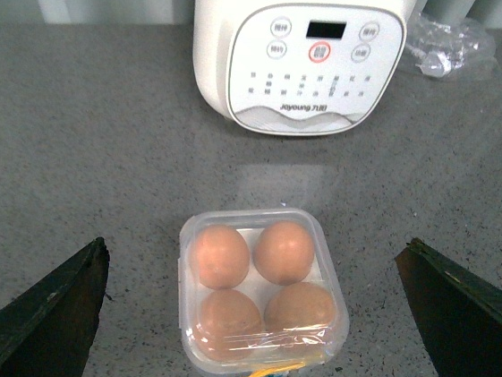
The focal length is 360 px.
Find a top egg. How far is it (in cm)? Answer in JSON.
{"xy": [220, 252], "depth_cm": 23.2}
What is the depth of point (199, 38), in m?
0.35
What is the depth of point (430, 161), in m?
0.40
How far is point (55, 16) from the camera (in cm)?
53.3
